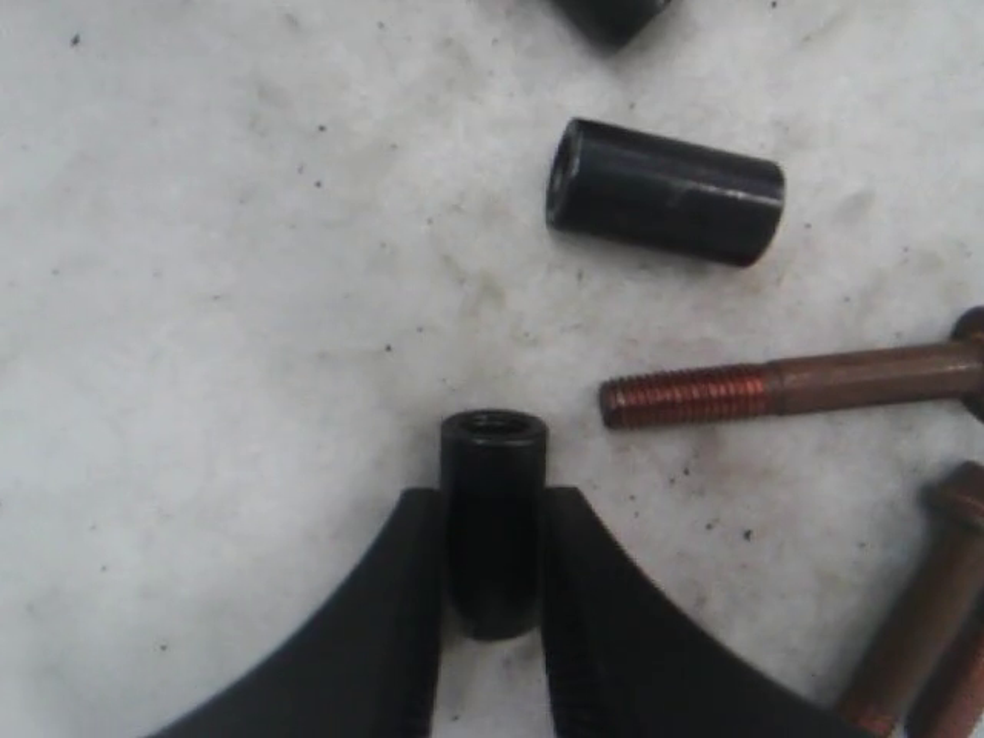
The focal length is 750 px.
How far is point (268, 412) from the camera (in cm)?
12.7
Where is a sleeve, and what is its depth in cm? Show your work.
Location: (494, 454)
Opposite edges: (494, 409), (494, 640)
Size in pixels = 640 - 409 = 231 px
Physical size ≈ 3.6 cm
Distance from the camera = focal length × physical size / size in pixels = 750 × 3.6 / 231 = 11.7 cm
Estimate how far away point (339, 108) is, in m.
0.122
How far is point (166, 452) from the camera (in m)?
0.126
